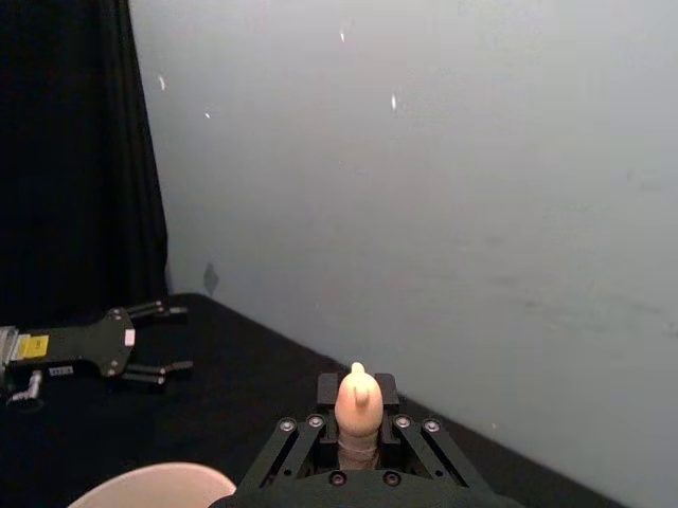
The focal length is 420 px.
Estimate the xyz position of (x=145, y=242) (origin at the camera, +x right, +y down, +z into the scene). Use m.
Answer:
(-0.452, -0.027, 0.984)

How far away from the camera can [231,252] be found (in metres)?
0.796

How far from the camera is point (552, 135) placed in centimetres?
35.9

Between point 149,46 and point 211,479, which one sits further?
point 149,46

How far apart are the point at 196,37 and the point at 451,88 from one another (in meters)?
0.541

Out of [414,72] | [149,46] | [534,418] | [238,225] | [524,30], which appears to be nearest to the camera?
[524,30]

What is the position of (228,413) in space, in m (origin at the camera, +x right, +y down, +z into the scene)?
(-0.130, 0.191, 0.498)

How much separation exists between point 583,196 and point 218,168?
2.006ft

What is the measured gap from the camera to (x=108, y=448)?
17.39 inches

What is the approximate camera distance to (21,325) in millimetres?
880

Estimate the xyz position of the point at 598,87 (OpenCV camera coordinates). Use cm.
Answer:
(20.8, -13.3, 32.9)

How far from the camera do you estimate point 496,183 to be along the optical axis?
403mm

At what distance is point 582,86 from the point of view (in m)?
0.336

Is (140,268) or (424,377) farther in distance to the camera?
(140,268)

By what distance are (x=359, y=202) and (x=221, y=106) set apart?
0.354 meters

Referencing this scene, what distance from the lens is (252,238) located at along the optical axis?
2.408 feet

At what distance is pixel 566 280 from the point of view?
373 mm

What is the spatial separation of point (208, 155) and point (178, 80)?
174mm

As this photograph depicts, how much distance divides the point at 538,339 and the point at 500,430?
119 mm

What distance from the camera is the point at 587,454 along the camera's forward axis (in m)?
0.386

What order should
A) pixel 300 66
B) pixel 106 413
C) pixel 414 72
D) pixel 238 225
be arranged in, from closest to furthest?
pixel 414 72
pixel 106 413
pixel 300 66
pixel 238 225

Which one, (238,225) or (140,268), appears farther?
(140,268)

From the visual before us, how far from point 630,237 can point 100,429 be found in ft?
1.862
